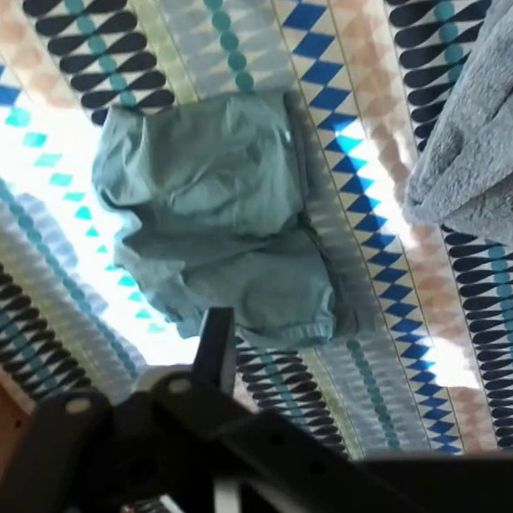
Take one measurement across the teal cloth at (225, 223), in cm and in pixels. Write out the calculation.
Physical size ≈ 20.9 cm
Edge pixels: (114, 248), (303, 207)
Size in the image = √((303 - 114)² + (248 - 207)²) = 193 px
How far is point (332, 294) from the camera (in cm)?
61.7
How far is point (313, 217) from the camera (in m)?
0.609
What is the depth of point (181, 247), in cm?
60.3
